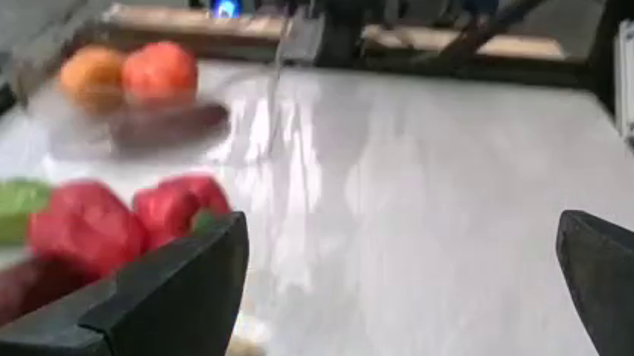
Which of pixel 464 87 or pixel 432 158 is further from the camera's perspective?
pixel 464 87

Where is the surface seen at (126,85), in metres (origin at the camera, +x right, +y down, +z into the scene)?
(-0.206, -0.101, 0.551)

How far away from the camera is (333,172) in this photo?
0.505 m

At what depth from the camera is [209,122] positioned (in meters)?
0.567

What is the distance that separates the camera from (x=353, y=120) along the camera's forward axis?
584 millimetres

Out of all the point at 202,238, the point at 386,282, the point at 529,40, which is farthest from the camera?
the point at 529,40

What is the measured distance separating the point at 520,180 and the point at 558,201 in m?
0.044

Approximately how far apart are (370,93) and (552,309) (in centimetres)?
35.7

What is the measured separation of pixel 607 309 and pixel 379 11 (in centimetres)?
62.1

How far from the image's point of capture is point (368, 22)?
0.666 meters

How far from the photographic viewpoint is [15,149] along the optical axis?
1.709 feet

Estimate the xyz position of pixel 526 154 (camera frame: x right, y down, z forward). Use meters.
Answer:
(0.238, -0.027, 0.539)

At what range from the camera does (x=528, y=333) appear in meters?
0.357

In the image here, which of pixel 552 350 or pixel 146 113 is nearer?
pixel 552 350

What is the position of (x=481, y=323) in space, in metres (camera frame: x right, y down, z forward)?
(0.123, 0.108, 0.364)

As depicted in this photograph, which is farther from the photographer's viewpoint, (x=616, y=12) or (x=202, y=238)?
(x=616, y=12)

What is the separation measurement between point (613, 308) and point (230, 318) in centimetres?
7.1

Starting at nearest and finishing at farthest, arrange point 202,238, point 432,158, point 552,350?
point 202,238 → point 552,350 → point 432,158

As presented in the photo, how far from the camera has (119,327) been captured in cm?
6.4

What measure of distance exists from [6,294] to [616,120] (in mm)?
654

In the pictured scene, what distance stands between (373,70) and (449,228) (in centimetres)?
31.2

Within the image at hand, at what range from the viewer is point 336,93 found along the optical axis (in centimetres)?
63.3

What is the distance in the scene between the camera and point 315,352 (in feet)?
1.138
